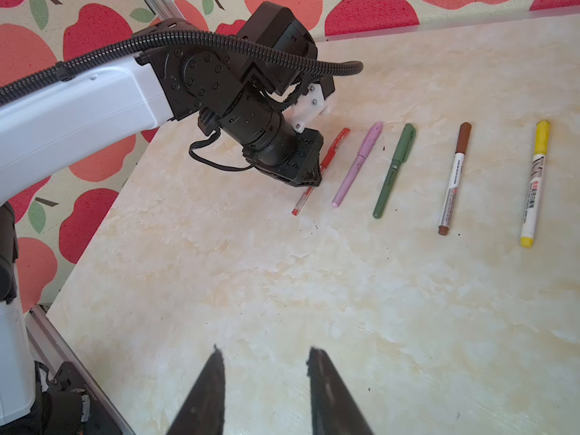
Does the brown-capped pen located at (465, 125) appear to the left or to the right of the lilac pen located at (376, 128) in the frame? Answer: right
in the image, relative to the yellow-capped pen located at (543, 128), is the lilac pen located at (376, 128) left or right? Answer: left
